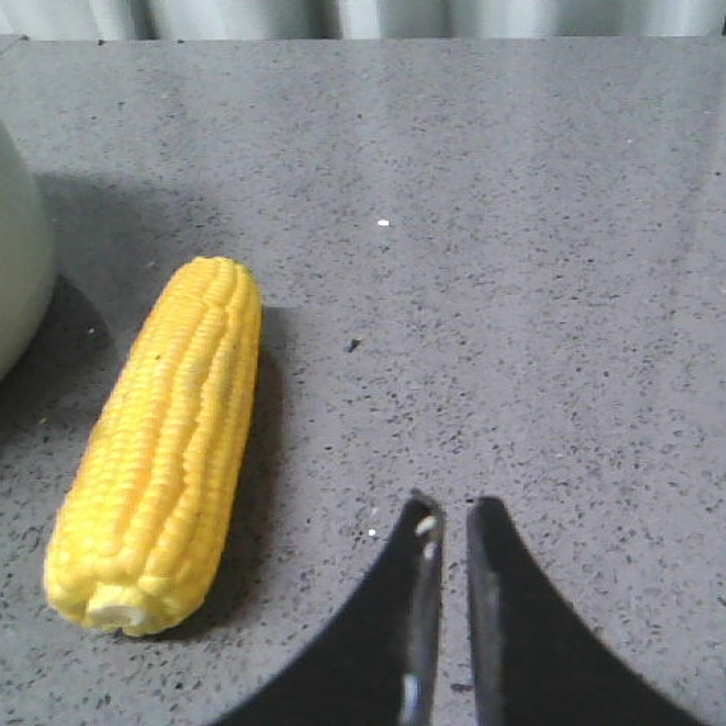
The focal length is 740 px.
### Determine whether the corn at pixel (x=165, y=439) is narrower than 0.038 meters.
no

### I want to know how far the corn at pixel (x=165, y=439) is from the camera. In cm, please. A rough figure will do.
24 centimeters

